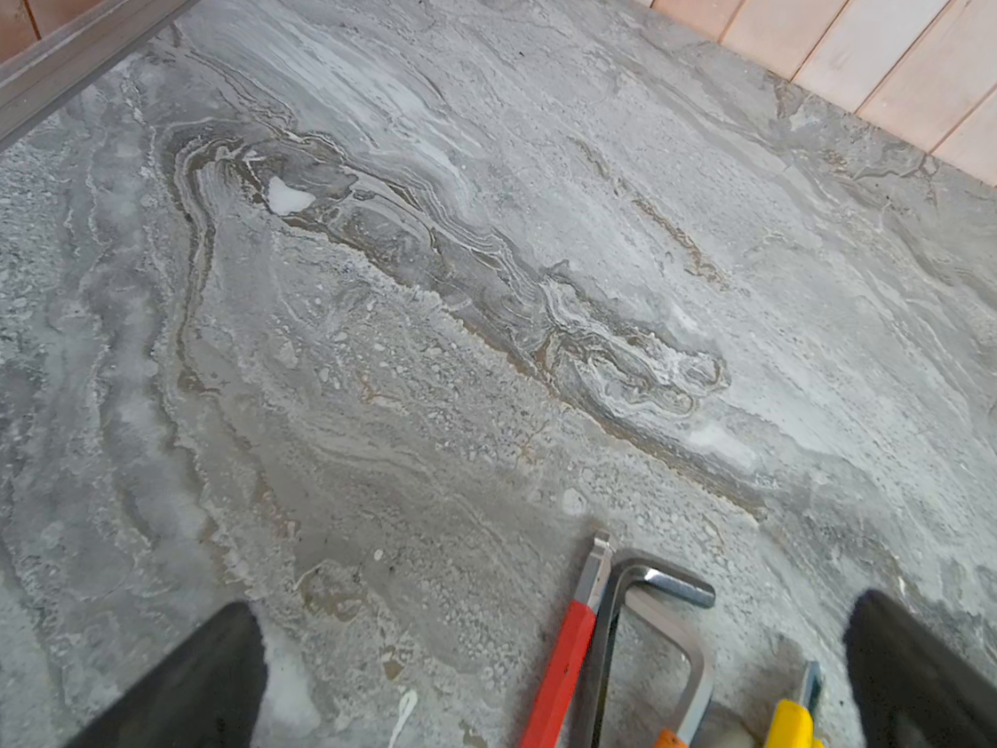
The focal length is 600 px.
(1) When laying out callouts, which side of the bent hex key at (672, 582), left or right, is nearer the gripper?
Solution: Left
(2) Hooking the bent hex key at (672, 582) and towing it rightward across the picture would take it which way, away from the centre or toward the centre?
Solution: Away from the centre
